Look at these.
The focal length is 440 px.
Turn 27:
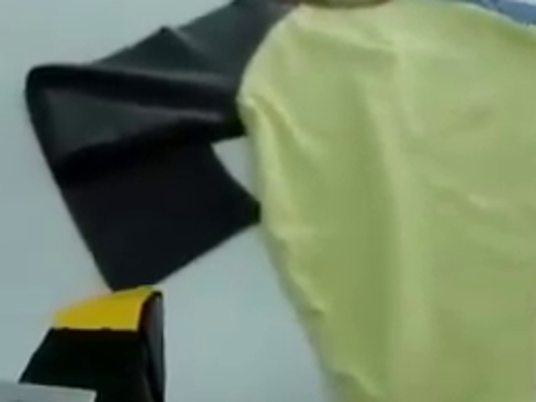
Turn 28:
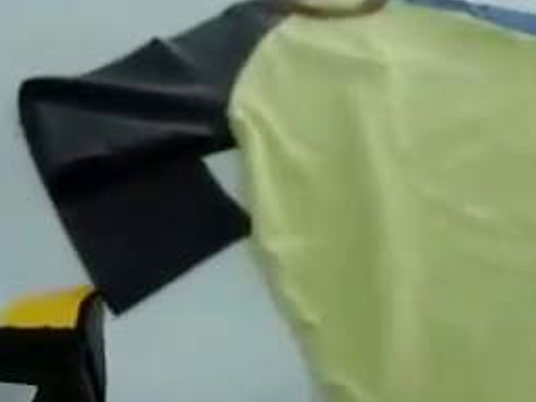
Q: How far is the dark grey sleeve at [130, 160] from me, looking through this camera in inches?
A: 10.4
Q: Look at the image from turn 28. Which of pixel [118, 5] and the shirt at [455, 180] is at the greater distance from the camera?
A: pixel [118, 5]
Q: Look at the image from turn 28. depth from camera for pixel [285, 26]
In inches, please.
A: 14.9
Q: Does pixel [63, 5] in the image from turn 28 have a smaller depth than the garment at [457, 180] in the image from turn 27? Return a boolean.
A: False
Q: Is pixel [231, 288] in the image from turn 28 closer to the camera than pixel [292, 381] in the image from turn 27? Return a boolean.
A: False
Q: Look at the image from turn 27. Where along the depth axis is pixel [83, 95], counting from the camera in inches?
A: 11.5
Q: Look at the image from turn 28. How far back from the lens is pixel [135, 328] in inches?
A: 7.9
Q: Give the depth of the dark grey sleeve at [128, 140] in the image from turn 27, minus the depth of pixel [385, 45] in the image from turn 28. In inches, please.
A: -4.0
